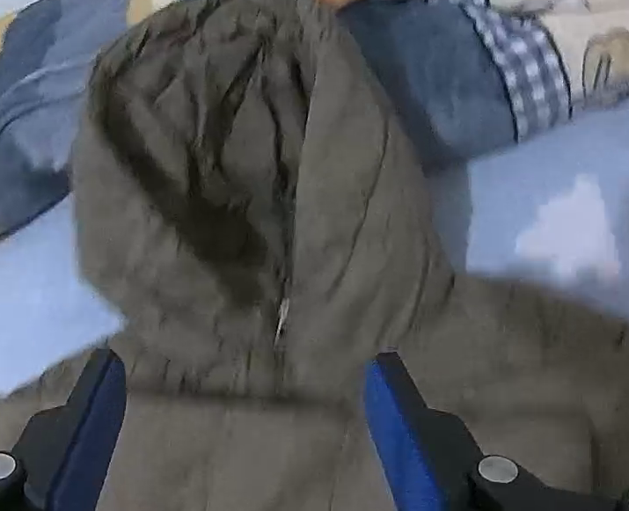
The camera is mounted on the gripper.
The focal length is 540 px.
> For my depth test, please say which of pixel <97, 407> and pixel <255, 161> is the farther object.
Probably pixel <255, 161>.
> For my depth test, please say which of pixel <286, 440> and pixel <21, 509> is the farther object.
Probably pixel <286, 440>.
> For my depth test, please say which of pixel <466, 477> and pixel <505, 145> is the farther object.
Probably pixel <505, 145>.
